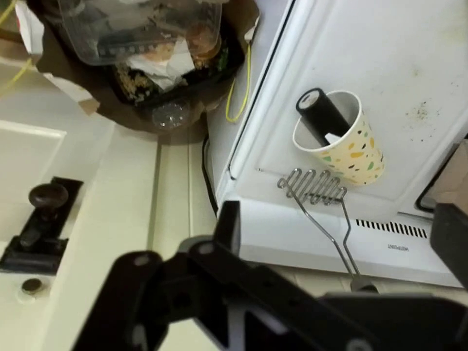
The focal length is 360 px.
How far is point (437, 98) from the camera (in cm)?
48.3
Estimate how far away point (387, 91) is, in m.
0.462
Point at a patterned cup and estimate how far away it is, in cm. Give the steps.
Position in the image: (352, 157)
Edge pixels: (326, 166), (364, 114)
Apparent size = sqrt((364 - 326)^2 + (166 - 114)^2) = 64 px
Physical size: about 7.5 cm
Depth = focal length * physical size / apparent size = 360 * 7.5 / 64 = 42.2 cm
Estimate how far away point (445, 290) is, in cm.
66.2
